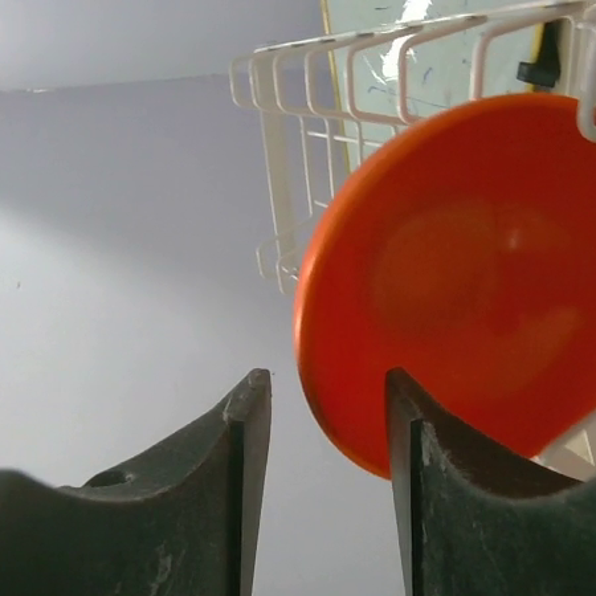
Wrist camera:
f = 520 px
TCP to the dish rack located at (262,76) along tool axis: 26.2 cm
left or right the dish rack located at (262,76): Left
